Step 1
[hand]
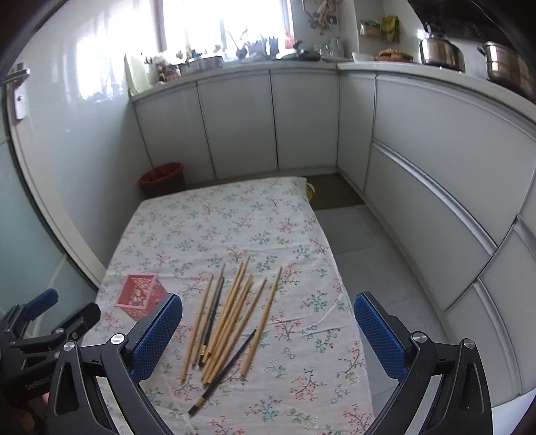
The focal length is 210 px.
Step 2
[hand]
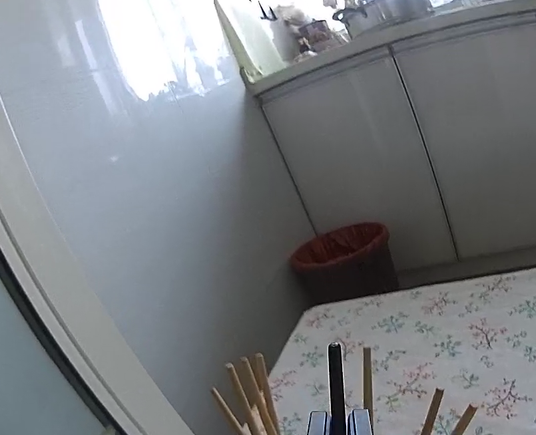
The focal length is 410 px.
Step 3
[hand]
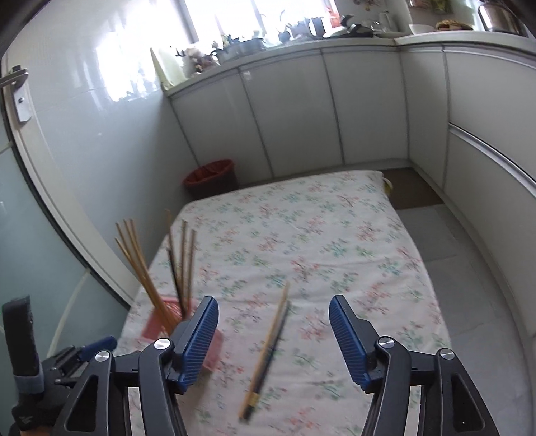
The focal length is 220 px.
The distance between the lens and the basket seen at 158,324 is 10.5 inches.
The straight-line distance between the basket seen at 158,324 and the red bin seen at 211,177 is 29.5 inches.
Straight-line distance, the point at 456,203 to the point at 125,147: 51.6 inches.
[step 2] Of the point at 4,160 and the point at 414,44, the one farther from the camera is the point at 414,44.
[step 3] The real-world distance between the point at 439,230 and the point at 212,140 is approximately 46.0 inches.
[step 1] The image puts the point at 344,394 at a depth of 9.0 inches.
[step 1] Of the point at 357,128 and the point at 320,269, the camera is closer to the point at 320,269.
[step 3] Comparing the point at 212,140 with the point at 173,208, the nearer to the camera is the point at 173,208.
